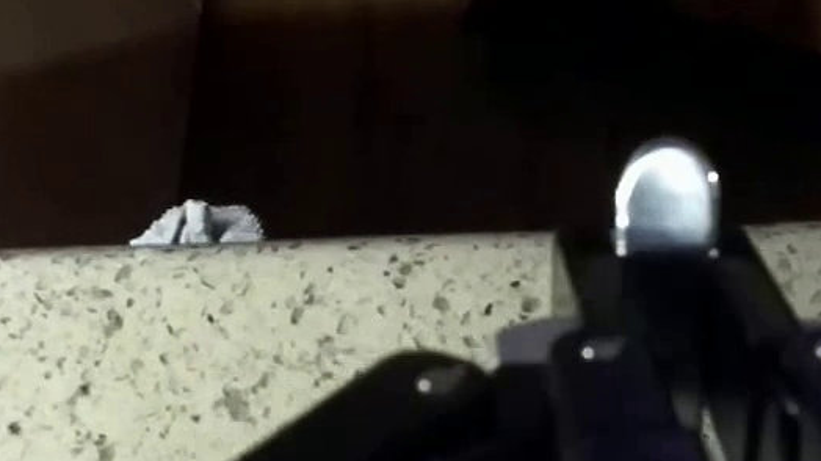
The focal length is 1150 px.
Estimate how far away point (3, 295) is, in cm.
30.0
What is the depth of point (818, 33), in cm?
124.1
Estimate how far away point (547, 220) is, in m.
1.195
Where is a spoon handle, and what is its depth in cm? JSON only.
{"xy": [666, 199], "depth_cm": 15.9}
